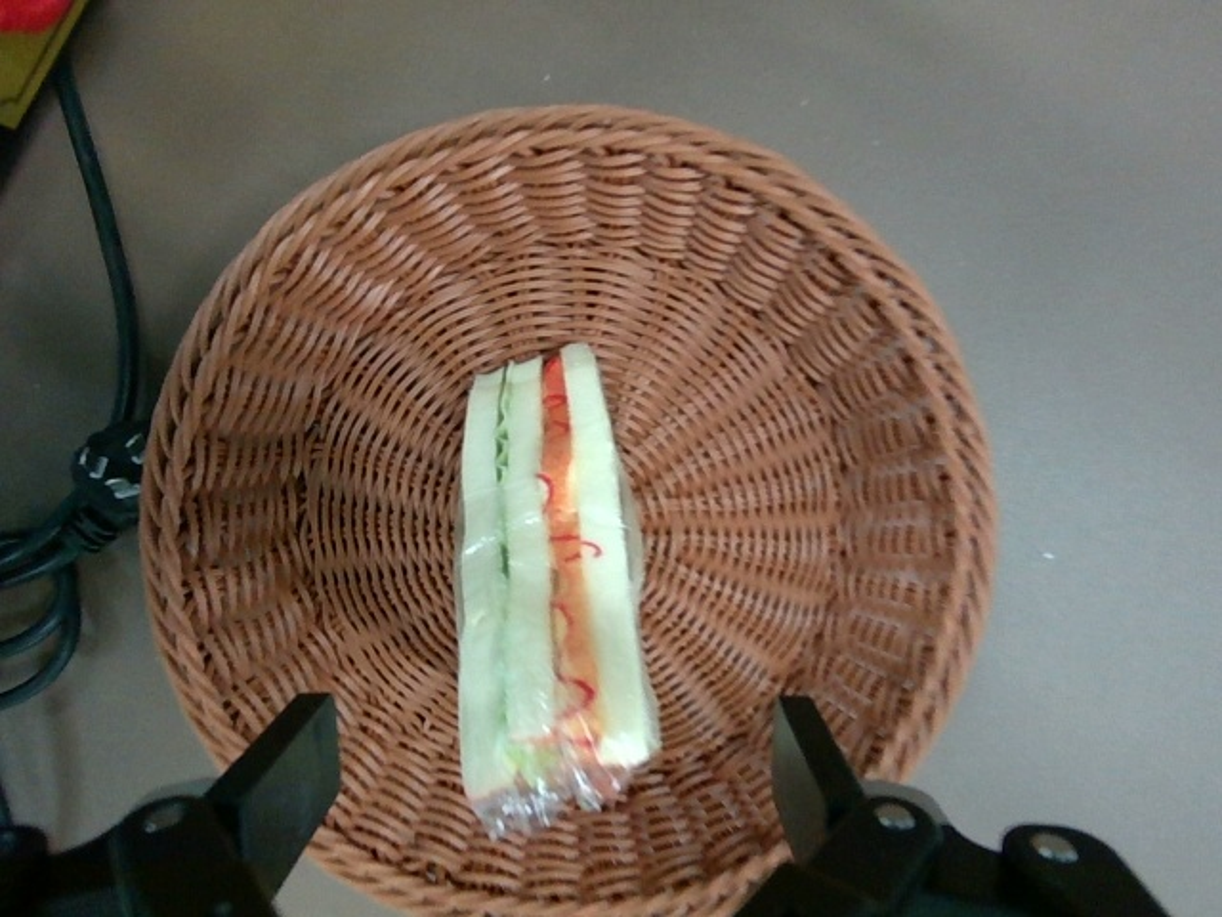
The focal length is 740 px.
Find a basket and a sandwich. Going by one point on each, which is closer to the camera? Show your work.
Basket: pixel (804, 346), depth ≈ 28.3 cm
Sandwich: pixel (550, 598), depth ≈ 21.1 cm
Compare the depths: 21.1 < 28.3
Answer: sandwich
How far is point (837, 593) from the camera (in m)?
0.294
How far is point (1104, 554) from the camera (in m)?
0.316
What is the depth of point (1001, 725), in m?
0.323
